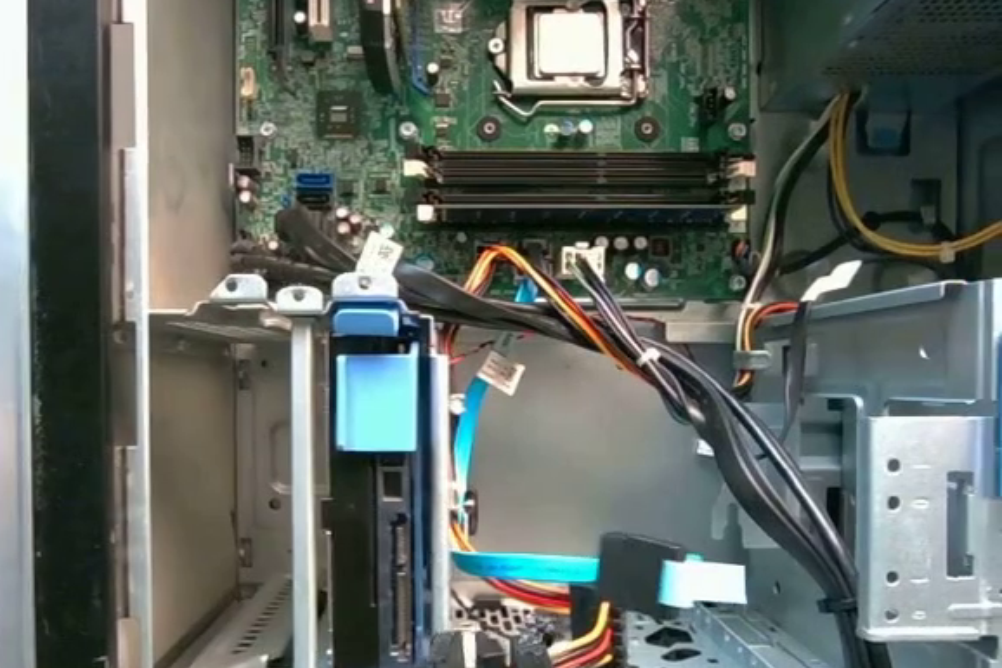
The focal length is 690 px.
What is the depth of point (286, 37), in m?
0.32
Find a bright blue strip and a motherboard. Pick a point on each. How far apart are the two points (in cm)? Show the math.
Bright blue strip: pixel (494, 566), depth ≈ 22.9 cm
Motherboard: pixel (557, 115), depth ≈ 32.5 cm
Difference across the image ≈ 19.3 cm
Depth difference = 32.5 - 22.9 = 9.6 cm
Total distance = √(difference across the image² + depth difference²) = √(19.3² + 9.6²) = 21.6 cm
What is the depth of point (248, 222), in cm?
32.5
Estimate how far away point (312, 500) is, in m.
0.19
